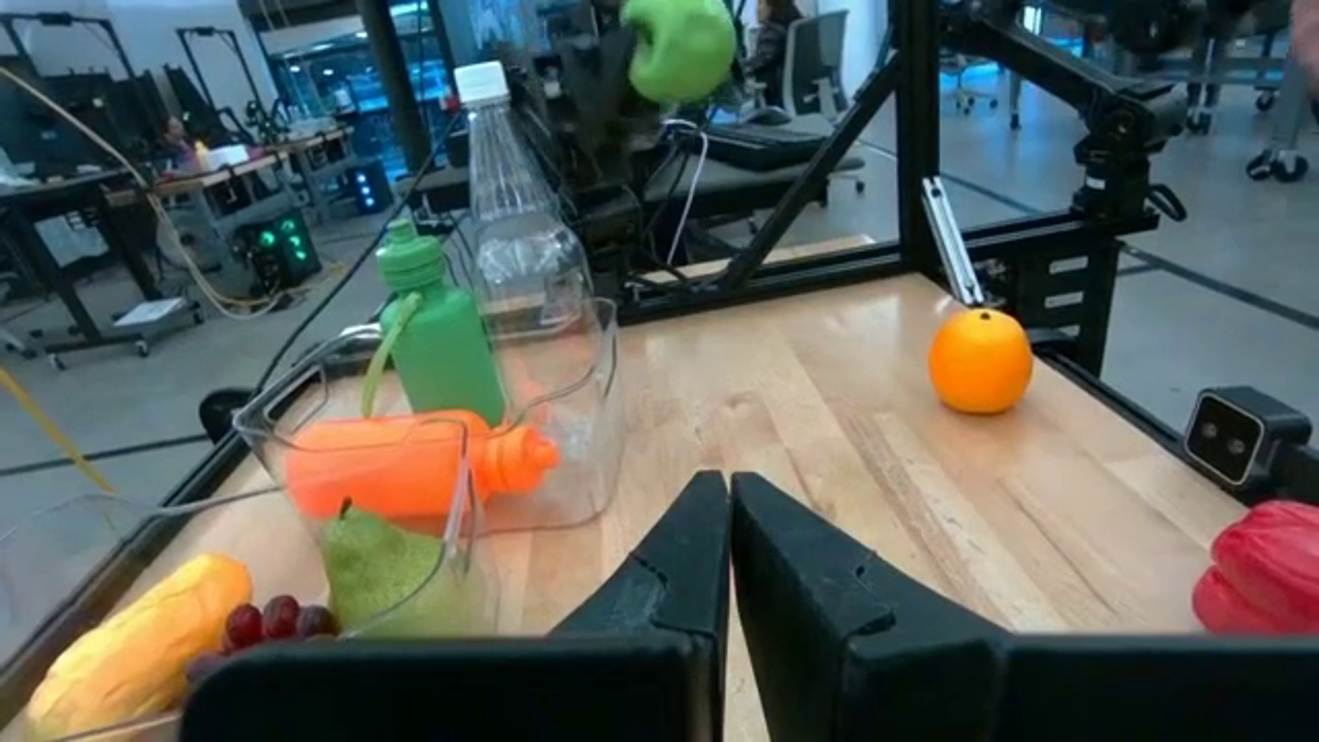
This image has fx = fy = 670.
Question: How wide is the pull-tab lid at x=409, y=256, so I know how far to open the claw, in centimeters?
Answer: 4.4 cm

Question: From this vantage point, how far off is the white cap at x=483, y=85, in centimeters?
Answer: 41.7 cm

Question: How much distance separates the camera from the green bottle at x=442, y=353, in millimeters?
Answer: 491 mm

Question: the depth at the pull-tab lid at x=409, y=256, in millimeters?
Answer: 472 mm

